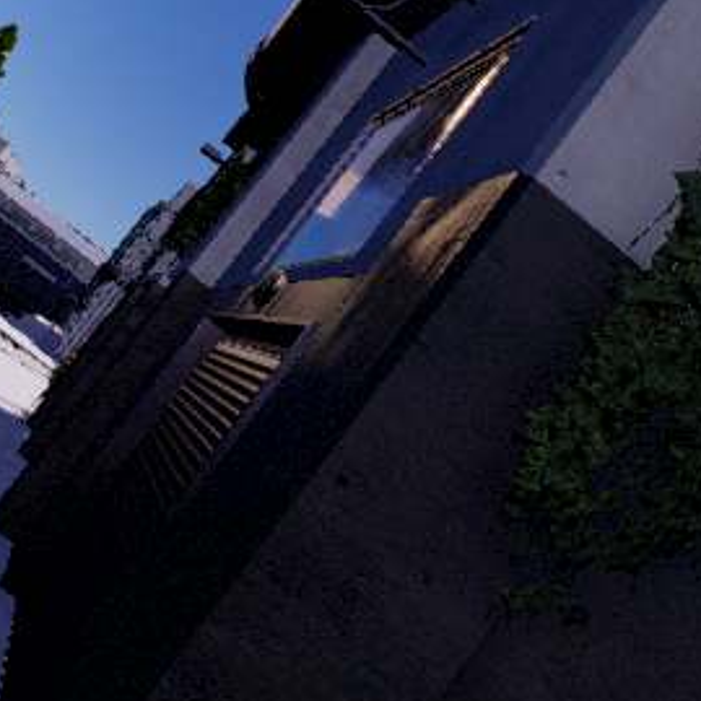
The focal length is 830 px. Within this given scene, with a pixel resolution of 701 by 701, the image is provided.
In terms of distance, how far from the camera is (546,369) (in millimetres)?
3434

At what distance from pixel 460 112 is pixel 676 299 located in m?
4.86

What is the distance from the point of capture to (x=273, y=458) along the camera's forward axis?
347 centimetres

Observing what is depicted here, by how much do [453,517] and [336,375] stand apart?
0.71 metres

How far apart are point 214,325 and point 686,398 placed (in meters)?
8.20

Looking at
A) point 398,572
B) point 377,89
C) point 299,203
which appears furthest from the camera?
point 377,89

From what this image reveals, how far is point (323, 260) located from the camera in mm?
7666

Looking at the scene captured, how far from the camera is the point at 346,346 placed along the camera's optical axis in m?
3.68

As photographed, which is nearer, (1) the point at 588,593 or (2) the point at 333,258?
(1) the point at 588,593

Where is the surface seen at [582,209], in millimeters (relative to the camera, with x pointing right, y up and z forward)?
(861, 567, 3448)

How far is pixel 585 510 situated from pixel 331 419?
96cm

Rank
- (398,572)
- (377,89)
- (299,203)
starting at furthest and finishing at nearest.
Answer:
(377,89), (299,203), (398,572)

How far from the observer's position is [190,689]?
120 inches

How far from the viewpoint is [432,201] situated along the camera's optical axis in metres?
4.11

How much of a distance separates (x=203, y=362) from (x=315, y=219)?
2.37 meters

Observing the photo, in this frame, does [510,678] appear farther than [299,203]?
No

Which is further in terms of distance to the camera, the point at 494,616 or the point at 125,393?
the point at 125,393

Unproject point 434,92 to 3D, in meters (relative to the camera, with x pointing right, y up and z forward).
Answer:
(0.85, 2.82, 9.16)

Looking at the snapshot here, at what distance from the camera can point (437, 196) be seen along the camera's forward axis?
13.4 ft

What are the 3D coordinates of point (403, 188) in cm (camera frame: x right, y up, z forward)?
(42, 148, 762)

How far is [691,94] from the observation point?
11.7 feet

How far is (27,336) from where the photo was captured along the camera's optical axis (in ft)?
156

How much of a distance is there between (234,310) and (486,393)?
22.1 ft
